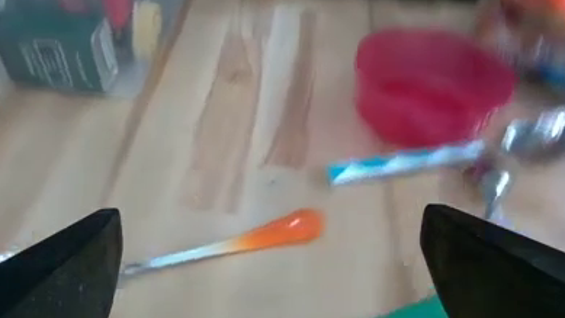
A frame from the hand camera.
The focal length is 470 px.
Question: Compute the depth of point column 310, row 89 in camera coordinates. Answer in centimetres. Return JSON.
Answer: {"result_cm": 41}

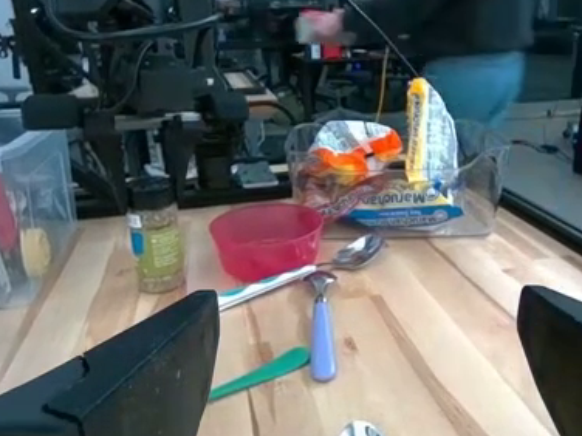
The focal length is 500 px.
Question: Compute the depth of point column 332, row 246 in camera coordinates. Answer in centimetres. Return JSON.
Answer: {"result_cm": 57}

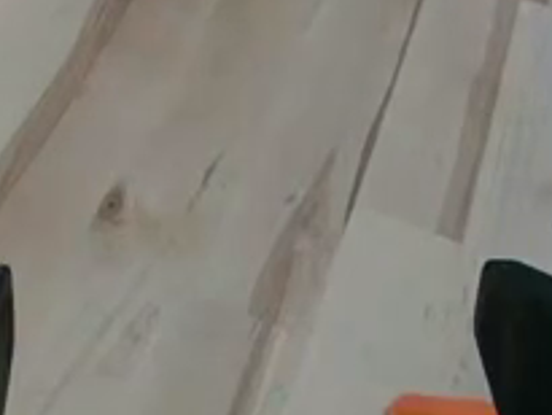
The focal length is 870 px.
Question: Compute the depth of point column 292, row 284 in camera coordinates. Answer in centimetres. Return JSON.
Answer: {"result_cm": 32}

